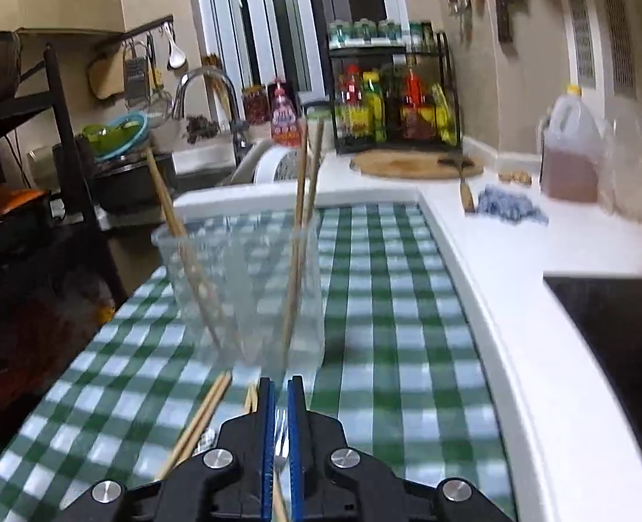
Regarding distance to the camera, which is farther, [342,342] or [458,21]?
[458,21]

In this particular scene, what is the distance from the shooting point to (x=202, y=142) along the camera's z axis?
115.5 centimetres

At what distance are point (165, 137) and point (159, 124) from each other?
60 mm

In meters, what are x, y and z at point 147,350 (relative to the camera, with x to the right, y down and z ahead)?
(-0.213, 0.107, 0.395)

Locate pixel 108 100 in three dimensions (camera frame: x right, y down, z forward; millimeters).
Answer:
(-871, -719, 1227)

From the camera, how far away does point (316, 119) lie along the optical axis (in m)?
1.168

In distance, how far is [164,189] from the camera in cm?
32.8

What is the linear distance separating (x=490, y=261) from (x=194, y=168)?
114.2 cm

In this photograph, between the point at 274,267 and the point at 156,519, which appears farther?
the point at 274,267

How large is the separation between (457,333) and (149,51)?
4.711ft

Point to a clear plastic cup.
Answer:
[242, 294]

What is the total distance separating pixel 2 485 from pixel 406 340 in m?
0.468

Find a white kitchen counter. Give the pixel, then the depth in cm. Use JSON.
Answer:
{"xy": [502, 247], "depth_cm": 44.8}

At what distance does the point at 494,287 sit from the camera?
0.364 metres

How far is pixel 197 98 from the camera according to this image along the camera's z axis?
4.006ft

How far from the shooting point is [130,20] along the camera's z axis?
106.5cm

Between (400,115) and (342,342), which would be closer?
(342,342)

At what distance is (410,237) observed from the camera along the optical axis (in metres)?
0.626

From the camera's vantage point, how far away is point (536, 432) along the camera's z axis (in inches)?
7.63
